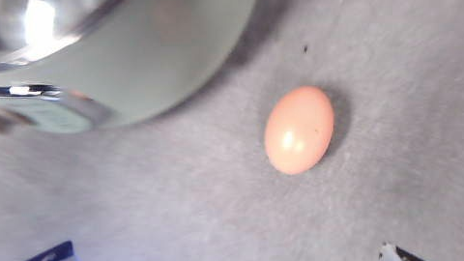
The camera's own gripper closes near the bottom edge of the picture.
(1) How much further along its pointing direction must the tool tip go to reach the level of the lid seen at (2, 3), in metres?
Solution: 0.257 metres
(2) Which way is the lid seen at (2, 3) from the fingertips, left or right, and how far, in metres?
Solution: left 0.180 metres
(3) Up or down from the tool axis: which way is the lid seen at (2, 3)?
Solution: up
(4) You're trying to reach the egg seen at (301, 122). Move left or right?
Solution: right
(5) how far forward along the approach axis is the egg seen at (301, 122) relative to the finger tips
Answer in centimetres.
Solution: 15.0 centimetres
